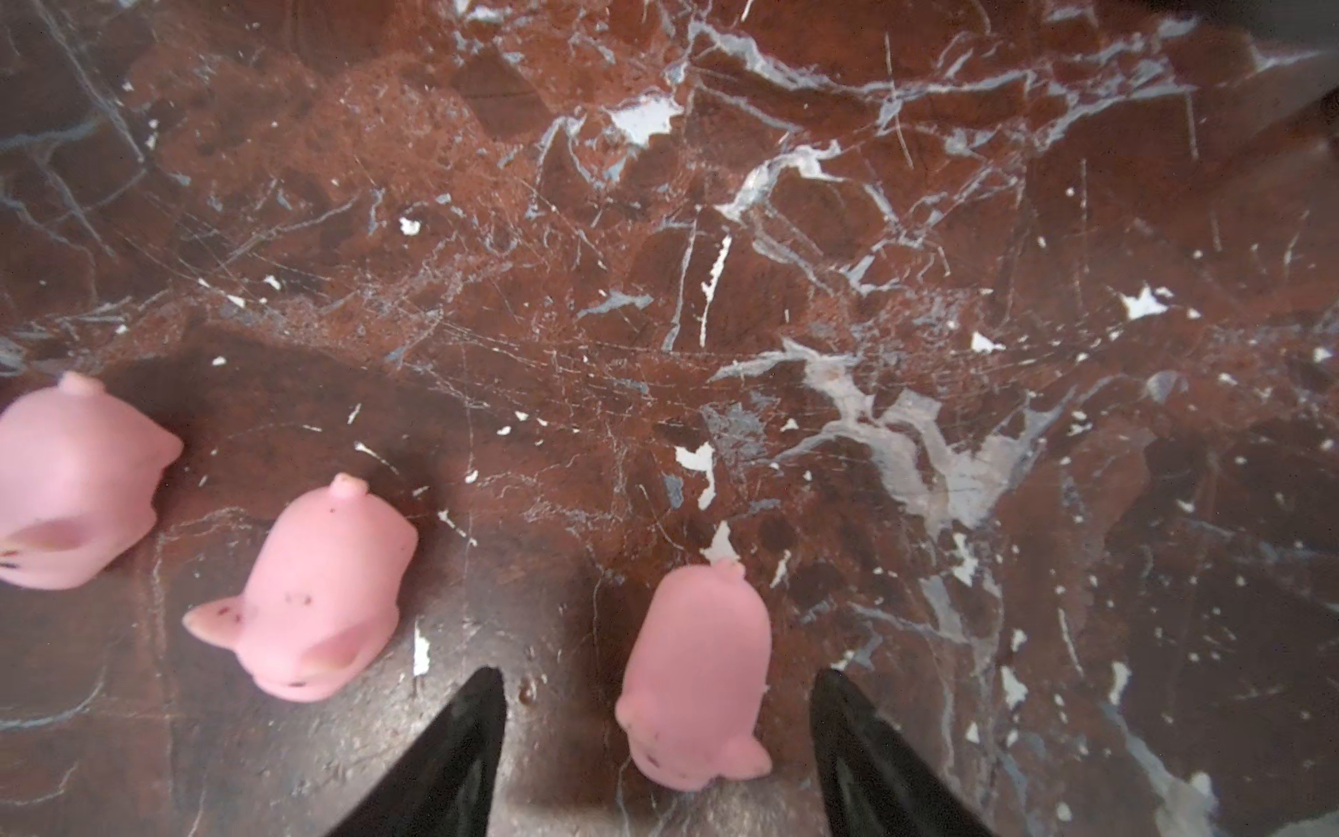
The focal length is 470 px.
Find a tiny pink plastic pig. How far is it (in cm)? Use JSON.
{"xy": [694, 678], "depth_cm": 10.1}
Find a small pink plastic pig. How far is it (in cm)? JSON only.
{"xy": [309, 623], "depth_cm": 10.2}
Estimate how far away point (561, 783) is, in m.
0.120
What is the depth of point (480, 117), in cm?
14.7
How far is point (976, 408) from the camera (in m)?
0.134
